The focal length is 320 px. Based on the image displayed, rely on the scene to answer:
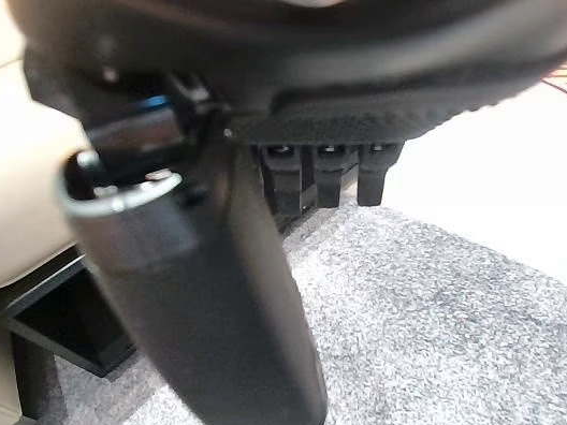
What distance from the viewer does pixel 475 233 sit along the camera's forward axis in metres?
0.511

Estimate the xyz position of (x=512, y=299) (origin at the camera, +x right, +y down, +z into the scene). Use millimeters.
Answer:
(311, 119, 422)

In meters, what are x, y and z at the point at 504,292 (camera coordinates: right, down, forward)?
(0.306, 0.111, 0.432)

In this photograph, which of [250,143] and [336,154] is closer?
[250,143]

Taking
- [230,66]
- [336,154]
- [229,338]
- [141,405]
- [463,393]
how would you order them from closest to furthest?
[230,66] < [229,338] < [336,154] < [463,393] < [141,405]

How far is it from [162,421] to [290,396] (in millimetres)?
439

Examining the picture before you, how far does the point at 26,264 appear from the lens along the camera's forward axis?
1.218 feet

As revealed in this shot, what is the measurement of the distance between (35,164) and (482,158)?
71.6 centimetres

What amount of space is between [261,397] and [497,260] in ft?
1.660

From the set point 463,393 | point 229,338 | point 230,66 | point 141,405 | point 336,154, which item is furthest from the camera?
point 141,405

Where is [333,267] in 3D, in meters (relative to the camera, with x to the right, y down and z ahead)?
(0.083, 0.092, 0.534)

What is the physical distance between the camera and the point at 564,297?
40.5 centimetres

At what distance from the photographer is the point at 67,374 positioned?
1.687ft

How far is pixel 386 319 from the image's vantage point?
17.57 inches

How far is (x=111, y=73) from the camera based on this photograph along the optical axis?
5.5 centimetres

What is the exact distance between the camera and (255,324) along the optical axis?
0.076 m

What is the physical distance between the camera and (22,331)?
1.220 feet

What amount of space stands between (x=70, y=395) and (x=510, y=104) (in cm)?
102.5

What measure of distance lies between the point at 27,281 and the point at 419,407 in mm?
471

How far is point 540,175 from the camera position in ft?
1.855

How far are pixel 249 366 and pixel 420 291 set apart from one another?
0.447 metres

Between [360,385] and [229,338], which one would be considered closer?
[229,338]

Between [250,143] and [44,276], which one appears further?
[44,276]
